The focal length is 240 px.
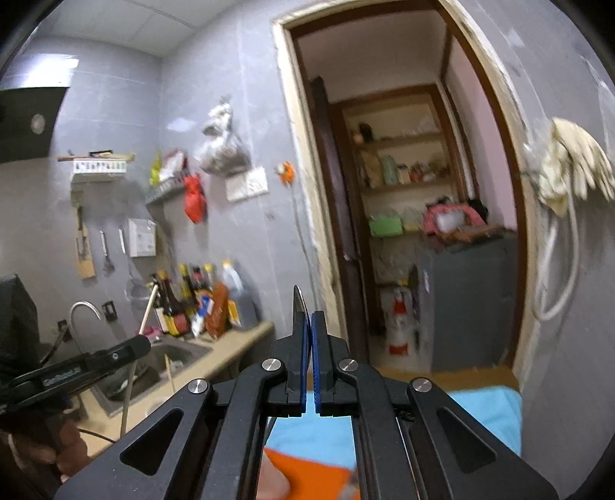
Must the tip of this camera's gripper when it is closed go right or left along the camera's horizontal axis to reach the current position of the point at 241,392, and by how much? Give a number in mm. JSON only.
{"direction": "left", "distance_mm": 21}

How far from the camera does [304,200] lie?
28.43 inches

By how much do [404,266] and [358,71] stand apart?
1752 millimetres

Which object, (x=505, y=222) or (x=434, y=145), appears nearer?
(x=505, y=222)

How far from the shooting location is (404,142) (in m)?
1.68

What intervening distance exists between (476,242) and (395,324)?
0.90 metres

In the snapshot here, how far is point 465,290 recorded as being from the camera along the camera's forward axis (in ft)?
2.87

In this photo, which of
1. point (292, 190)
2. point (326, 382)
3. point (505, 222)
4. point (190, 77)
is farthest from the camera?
point (505, 222)

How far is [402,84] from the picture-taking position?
146.2cm

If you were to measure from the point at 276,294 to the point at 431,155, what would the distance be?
1.72m

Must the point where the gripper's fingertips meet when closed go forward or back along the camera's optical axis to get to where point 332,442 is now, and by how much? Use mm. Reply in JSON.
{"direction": "forward", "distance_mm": 153}

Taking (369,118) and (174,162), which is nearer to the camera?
(174,162)

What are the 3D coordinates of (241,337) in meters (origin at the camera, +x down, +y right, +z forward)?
(0.276, -0.220, 0.757)

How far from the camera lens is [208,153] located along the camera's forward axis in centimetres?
71.5

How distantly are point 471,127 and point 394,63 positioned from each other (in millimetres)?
911

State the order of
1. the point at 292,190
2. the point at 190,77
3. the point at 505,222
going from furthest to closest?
the point at 505,222 > the point at 190,77 > the point at 292,190

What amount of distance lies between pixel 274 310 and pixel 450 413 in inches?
32.27

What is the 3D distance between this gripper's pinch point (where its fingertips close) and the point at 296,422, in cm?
32.1

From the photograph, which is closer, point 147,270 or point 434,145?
point 147,270

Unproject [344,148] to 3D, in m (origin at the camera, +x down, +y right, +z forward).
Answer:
(-0.885, 0.320, 1.769)

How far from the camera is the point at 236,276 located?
79.8 cm

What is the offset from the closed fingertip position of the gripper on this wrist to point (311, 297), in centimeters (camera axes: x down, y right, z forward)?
(9.6, 2.0, 64.4)

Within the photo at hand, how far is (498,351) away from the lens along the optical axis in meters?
0.84

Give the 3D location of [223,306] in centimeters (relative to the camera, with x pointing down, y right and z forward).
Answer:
(17.3, -28.7, 77.9)

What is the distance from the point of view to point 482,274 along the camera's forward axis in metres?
0.84

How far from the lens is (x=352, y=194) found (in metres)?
1.77

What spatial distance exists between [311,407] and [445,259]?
83.3cm
